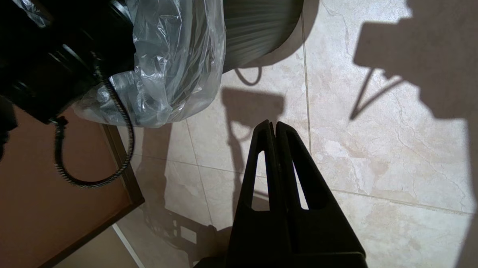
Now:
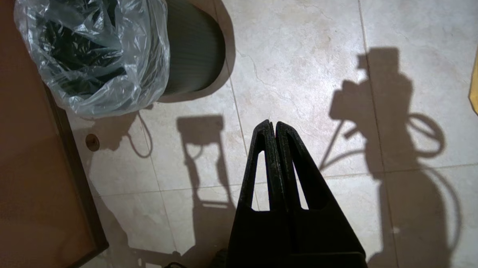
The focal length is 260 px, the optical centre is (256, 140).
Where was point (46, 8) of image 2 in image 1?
out of view
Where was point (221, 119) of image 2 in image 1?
[282, 100]
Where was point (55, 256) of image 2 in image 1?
[93, 212]
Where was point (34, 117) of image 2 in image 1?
hidden
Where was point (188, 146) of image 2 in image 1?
[234, 125]
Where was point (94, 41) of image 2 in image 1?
out of view
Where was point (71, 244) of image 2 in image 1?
[107, 200]
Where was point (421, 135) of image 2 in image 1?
out of view
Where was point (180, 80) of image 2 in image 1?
[234, 63]
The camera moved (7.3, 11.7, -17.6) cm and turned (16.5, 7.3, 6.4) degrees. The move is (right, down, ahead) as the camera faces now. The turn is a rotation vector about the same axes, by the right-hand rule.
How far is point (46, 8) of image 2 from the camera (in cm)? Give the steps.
Same point in image 1: out of view, so can't triangulate
Depth by eye: about 40.4 cm
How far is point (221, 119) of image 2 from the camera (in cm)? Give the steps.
Same point in image 1: (282, 100)
Lens distortion: small
With the camera's turn undone = (282, 100) rotated by (-16.5, -7.3, -6.4) degrees = (248, 175)
Parallax in y = 175 - 119 = 56 px
Pixels from centre = 175 - 140 = 35 px
Depth = (focal length * move down - pixels from centre * move ahead) / parallax = (260 * 11.7 - 35 * (-17.6)) / 56 = (3042 - (-616)) / 56 = 3658 / 56 = 65.3 cm
